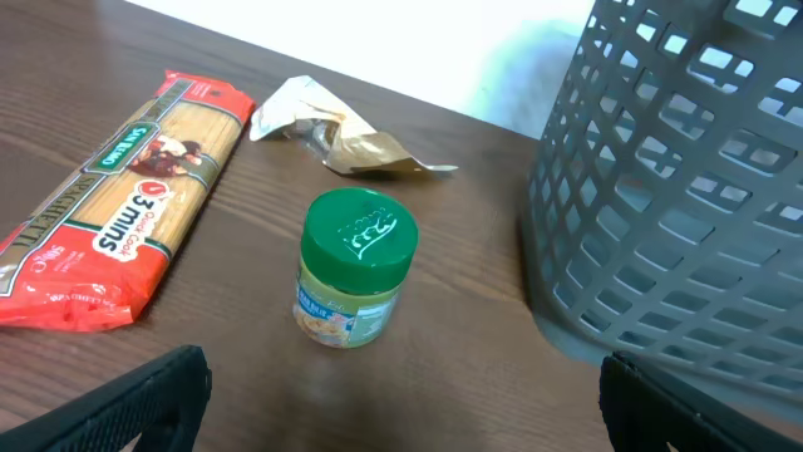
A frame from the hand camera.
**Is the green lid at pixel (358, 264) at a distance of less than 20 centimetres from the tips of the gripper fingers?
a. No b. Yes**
b

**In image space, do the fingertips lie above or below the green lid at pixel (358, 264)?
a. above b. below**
b

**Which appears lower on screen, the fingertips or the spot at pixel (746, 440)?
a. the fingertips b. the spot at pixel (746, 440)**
b

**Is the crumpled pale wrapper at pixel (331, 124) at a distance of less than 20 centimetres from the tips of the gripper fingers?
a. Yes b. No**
b

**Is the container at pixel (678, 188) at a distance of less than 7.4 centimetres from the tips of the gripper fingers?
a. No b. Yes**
a

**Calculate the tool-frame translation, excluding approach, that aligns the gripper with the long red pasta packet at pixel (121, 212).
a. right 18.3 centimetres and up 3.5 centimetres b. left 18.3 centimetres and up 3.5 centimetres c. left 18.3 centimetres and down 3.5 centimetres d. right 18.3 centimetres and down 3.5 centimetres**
c

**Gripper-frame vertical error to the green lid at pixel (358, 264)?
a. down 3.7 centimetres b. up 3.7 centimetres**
a

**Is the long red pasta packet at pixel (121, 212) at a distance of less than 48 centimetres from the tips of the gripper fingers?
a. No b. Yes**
b

